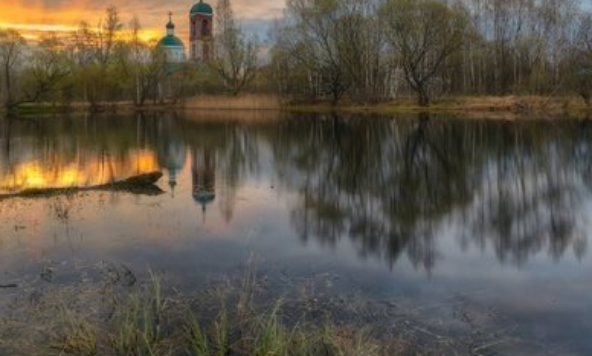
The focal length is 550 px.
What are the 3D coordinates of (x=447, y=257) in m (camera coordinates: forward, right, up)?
(8.26, 2.06, -1.07)

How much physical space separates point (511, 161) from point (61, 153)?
51.4ft

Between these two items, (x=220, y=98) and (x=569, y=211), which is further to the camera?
(x=220, y=98)

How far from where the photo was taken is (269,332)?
463cm

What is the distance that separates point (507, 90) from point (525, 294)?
46.0m

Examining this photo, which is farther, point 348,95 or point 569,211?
point 348,95

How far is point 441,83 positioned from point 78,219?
46441mm

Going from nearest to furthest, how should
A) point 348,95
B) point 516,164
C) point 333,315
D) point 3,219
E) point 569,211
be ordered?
point 333,315 → point 3,219 → point 569,211 → point 516,164 → point 348,95

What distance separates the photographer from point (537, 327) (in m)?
5.87

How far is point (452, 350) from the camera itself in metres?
5.17

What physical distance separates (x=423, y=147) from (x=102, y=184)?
1264 cm

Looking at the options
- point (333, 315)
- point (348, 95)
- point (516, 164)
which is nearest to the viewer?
point (333, 315)

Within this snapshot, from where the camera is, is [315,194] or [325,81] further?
[325,81]

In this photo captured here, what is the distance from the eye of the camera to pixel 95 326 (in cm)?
513

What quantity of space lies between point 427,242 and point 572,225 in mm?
3142

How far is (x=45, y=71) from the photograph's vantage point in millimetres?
55165

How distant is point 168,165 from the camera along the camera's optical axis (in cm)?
1774

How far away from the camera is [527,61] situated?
170 ft

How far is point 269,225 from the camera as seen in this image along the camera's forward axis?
33.0 ft

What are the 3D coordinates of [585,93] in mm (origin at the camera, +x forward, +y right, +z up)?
(36889, 17681, 5429)

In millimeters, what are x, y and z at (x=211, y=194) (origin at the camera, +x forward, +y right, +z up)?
(12744, -2012, -363)

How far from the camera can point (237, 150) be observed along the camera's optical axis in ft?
72.4

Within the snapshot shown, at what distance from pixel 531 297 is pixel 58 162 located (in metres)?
15.3
